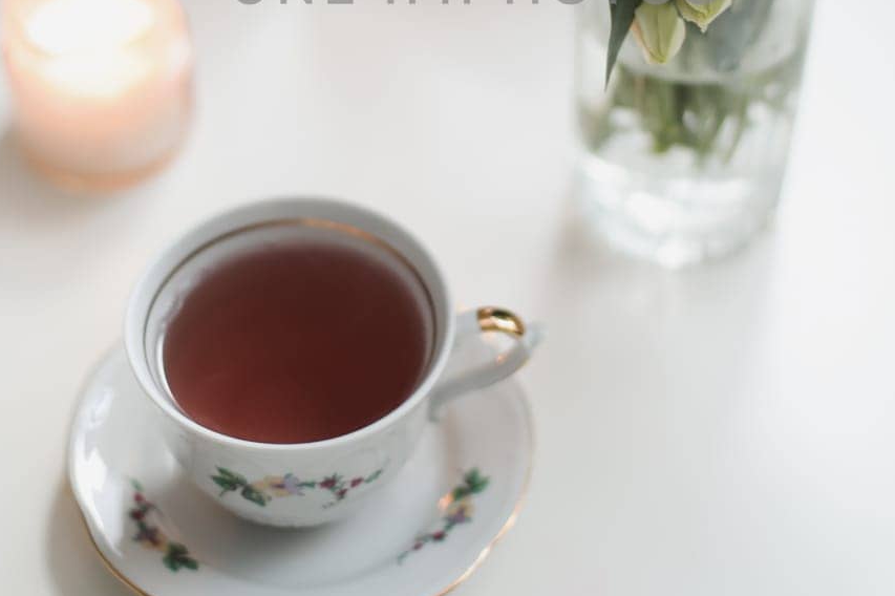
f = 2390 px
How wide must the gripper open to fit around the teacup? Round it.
roughly 10cm

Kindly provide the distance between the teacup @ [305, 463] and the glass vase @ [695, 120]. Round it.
roughly 18cm

